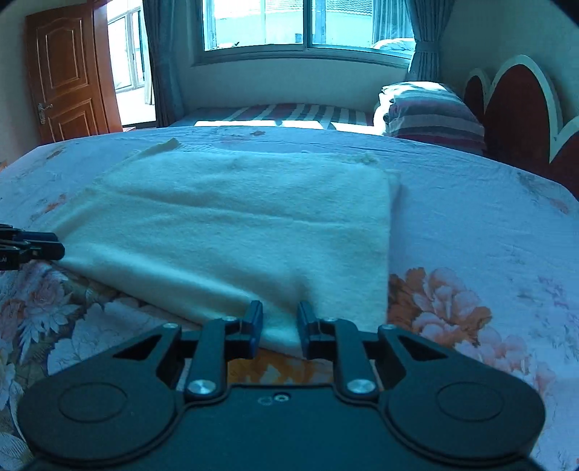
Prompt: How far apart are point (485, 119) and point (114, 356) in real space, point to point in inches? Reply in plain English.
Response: Roughly 69.1 inches.

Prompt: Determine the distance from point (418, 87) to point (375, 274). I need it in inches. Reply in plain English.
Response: ~56.2 inches

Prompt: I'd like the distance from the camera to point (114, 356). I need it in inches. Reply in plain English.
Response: That's 2.5 inches.

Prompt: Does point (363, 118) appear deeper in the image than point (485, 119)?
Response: yes

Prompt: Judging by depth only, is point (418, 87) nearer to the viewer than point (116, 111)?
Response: yes

